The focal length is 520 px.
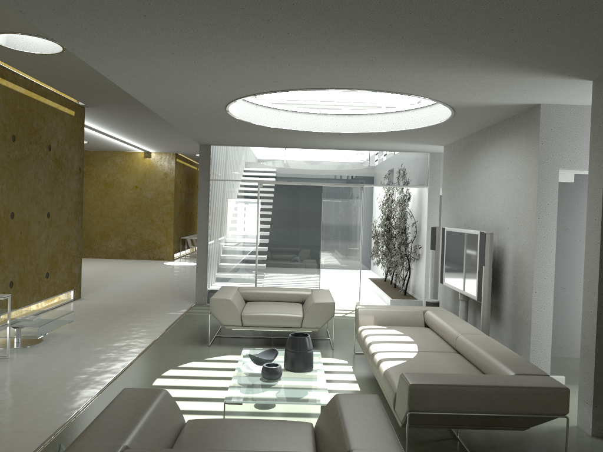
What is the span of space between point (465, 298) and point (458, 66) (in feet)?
11.2

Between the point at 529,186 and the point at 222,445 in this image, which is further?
the point at 529,186

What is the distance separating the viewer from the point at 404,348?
185 inches

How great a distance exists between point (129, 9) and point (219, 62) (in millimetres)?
1048

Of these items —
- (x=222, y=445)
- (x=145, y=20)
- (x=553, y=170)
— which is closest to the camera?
(x=222, y=445)

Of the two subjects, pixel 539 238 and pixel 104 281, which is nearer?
pixel 539 238

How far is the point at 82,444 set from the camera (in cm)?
226

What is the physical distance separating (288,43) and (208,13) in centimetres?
64

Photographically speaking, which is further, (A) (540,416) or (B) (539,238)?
(B) (539,238)

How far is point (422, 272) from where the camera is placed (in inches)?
359

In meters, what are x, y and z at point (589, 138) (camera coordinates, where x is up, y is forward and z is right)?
(0.82, 4.90, 2.70)

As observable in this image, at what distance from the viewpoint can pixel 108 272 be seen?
1275 cm

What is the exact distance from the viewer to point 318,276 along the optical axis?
29.0ft

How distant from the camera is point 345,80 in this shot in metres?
4.28

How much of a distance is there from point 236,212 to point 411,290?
11.9ft

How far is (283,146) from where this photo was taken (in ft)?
28.7

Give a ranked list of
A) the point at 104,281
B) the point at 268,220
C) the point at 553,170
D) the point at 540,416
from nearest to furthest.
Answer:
the point at 540,416, the point at 553,170, the point at 268,220, the point at 104,281

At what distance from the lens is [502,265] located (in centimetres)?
568

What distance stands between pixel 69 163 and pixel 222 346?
437cm

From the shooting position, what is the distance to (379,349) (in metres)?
4.65

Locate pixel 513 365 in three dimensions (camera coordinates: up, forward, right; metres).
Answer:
(-0.98, 3.67, 1.49)

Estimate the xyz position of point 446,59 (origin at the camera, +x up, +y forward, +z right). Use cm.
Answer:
(115, 362, 101)

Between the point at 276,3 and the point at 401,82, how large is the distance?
180 centimetres
